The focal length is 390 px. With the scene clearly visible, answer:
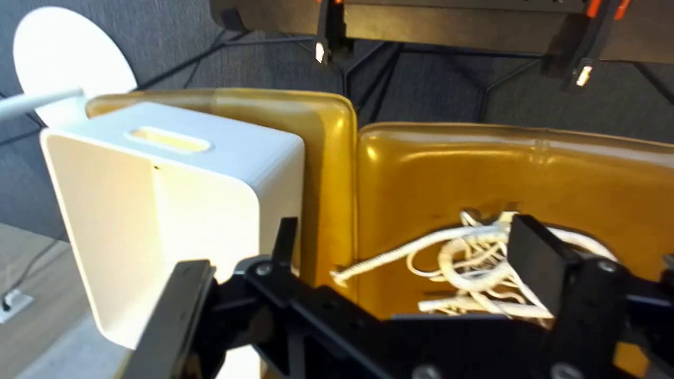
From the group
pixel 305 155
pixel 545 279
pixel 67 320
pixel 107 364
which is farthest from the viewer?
pixel 67 320

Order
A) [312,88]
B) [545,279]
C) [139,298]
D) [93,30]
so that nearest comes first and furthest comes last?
[545,279] → [139,298] → [312,88] → [93,30]

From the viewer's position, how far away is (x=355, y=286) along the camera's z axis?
24.99 inches

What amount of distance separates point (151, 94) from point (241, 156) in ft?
0.944

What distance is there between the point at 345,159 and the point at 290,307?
43.6cm

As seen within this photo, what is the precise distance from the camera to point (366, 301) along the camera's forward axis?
0.648 metres

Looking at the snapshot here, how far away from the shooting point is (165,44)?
4.633ft

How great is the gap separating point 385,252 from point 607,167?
0.994ft

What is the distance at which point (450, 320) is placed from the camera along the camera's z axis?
0.094 metres

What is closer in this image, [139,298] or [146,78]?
[139,298]

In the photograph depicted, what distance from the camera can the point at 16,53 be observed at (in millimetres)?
1648

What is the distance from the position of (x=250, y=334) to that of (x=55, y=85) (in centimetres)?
201.6

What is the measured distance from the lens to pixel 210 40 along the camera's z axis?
4.424ft

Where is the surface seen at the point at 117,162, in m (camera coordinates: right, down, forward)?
(-0.326, -0.040, 0.575)

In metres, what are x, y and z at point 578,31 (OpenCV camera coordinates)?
(0.243, -0.160, 0.389)

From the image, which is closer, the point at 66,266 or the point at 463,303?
the point at 463,303

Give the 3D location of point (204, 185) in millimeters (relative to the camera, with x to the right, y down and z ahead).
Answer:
(-212, -8, 620)

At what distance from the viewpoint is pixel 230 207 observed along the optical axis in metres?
0.625

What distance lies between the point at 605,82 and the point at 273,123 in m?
0.943

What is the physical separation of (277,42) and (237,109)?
775 millimetres

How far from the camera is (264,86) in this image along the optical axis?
1333 millimetres

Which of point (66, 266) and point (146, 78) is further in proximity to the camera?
point (66, 266)

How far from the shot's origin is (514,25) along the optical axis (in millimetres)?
404
